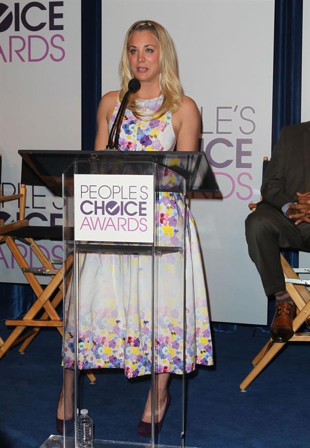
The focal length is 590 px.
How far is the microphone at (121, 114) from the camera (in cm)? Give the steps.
Edge pixels: (135, 78), (111, 149)
Physical span across the view ≈ 26.1 cm
Span in pixels = √((135 − 111)² + (149 − 78)²) = 75 px
Distance from the camera = focal length × physical span / span in pixels = 590 × 26.1 / 75 = 205.3 cm
